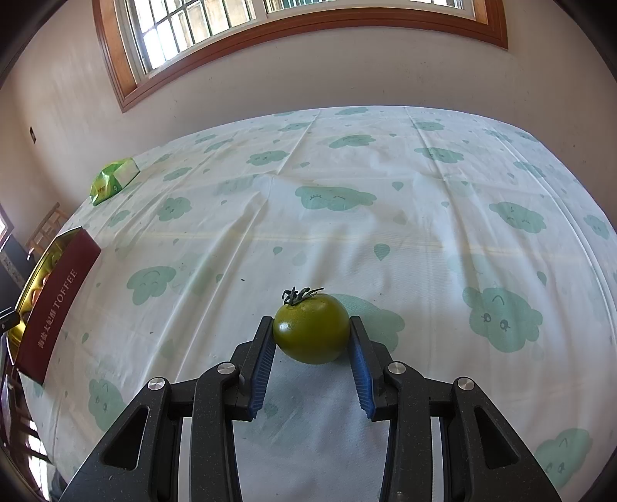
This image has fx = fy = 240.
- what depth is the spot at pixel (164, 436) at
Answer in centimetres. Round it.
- 5cm.
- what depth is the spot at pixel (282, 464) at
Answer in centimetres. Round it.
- 8cm.
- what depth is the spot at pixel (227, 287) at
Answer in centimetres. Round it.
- 16cm.
